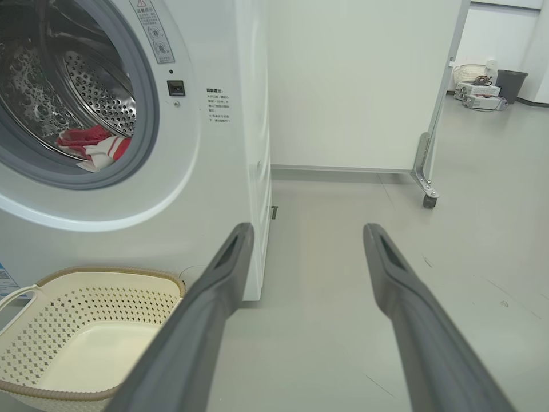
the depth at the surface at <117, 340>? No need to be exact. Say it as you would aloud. Five hundred fifty-two millimetres
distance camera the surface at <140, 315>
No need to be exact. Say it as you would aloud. Five hundred sixty-five millimetres
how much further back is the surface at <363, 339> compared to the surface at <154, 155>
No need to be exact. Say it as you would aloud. One hundred four millimetres
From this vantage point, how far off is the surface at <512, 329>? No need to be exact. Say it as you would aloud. Five hundred forty-four millimetres
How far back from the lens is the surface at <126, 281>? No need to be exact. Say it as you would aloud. Five hundred thirty-four millimetres
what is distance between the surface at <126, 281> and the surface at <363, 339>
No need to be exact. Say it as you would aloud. Four hundred sixty-five millimetres
